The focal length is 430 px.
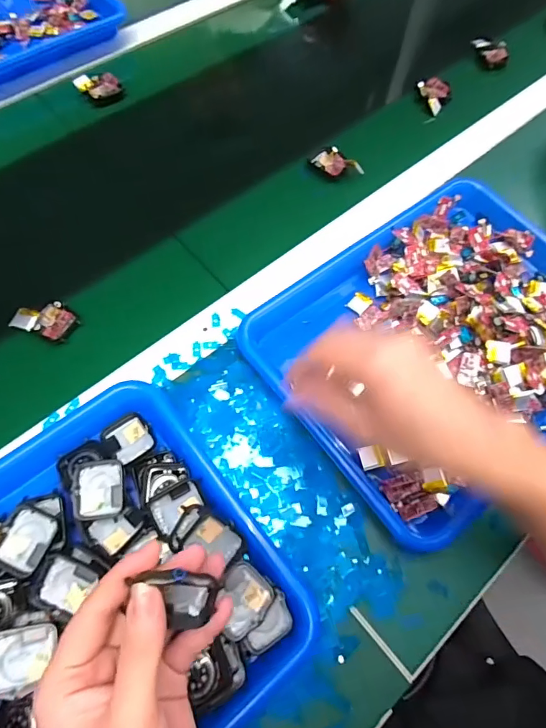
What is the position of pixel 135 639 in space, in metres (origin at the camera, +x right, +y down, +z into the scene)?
(-0.065, 0.130, 0.202)

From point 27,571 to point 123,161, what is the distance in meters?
0.85

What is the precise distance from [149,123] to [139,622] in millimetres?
971

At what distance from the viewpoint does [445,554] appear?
1.122ft

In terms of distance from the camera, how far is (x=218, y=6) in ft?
2.05

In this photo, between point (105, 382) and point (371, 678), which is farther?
point (105, 382)

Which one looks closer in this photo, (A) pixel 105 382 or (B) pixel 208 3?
(A) pixel 105 382

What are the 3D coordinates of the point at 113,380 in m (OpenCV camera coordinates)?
(-0.145, 0.015, 0.388)

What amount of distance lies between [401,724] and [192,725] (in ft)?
0.66

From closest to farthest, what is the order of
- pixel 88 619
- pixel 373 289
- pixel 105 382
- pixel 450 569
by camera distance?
pixel 88 619 → pixel 450 569 → pixel 105 382 → pixel 373 289

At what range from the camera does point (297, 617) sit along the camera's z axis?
30.1 centimetres

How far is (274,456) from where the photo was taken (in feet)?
1.21

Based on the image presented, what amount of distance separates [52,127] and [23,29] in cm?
16.5

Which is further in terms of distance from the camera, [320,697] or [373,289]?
[373,289]

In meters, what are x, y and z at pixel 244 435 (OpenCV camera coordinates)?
(-0.025, 0.063, 0.375)

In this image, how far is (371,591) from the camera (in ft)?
1.09

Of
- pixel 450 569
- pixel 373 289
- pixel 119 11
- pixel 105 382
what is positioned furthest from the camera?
pixel 119 11

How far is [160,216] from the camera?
1032 mm

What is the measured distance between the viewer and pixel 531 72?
0.59 metres

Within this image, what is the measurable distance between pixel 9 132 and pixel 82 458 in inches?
16.67

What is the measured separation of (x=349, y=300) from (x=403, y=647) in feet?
0.98

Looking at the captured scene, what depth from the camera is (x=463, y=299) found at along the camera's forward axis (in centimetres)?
37.4

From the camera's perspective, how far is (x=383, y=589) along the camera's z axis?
33.2 centimetres
